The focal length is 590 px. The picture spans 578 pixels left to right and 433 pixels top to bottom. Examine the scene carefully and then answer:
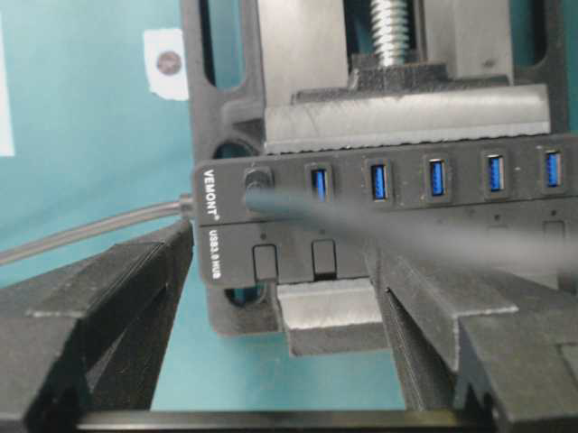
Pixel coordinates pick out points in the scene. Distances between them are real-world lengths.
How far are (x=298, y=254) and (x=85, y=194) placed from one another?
10.6cm

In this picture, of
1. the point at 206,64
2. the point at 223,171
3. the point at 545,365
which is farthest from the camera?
the point at 206,64

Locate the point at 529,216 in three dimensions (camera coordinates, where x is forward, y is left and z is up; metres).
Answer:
(0.207, -0.086, 0.002)

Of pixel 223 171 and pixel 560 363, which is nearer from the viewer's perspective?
pixel 560 363

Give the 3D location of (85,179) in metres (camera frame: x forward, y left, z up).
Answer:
(0.253, 0.087, 0.019)

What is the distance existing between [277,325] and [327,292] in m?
0.051

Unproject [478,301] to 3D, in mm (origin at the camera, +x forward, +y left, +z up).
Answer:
(92, -30, -12)

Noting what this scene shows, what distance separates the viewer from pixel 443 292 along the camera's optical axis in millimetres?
97

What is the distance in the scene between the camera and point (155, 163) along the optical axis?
254mm

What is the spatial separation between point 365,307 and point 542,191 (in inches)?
2.92

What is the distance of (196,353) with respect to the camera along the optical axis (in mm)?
261

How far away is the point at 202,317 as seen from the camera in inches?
10.26

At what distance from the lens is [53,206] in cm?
25.4

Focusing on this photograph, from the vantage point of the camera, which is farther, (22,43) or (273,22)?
(22,43)

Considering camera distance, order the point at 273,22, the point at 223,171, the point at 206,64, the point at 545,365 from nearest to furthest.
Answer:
the point at 545,365
the point at 223,171
the point at 273,22
the point at 206,64

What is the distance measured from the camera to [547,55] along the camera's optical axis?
249 mm

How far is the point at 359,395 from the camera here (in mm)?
264

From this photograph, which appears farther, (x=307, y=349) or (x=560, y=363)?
(x=307, y=349)

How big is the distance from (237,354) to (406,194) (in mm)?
110

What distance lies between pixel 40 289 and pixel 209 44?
176 mm

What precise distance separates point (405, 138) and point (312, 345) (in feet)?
0.266

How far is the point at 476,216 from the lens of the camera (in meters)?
0.206

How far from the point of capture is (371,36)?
25.1 centimetres
